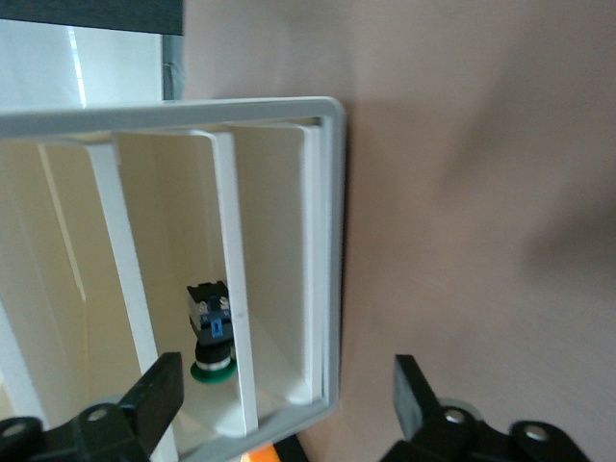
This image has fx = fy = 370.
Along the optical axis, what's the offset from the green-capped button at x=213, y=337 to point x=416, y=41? -0.094 m
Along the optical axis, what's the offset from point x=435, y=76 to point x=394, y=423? 0.083 m
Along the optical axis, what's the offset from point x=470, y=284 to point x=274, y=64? 0.147 m
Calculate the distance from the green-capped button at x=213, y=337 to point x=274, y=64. 0.250 m
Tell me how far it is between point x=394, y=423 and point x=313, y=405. 0.087 m
